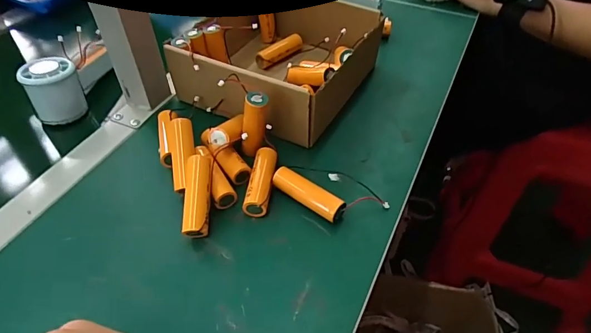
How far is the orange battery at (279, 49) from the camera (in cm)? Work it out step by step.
Edges: (256, 63), (301, 38)
True span ≈ 6.9 cm
Span in pixels = sqrt((301 - 256)^2 + (63 - 38)^2) = 51 px
Focal length ≈ 410 px
Distance = focal length * true span / span in pixels = 410 * 6.9 / 51 = 55.5 cm
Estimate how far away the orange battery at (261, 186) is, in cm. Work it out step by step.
Edges: (270, 147), (252, 217)
True span ≈ 6.9 cm
Span in pixels = sqrt((270 - 252)^2 + (217 - 147)^2) = 72 px
Distance = focal length * true span / span in pixels = 410 * 6.9 / 72 = 39.3 cm
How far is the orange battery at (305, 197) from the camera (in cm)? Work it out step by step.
Edges: (274, 173), (341, 213)
True span ≈ 7.3 cm
Span in pixels = sqrt((341 - 274)^2 + (213 - 173)^2) = 78 px
Distance = focal length * true span / span in pixels = 410 * 7.3 / 78 = 38.4 cm
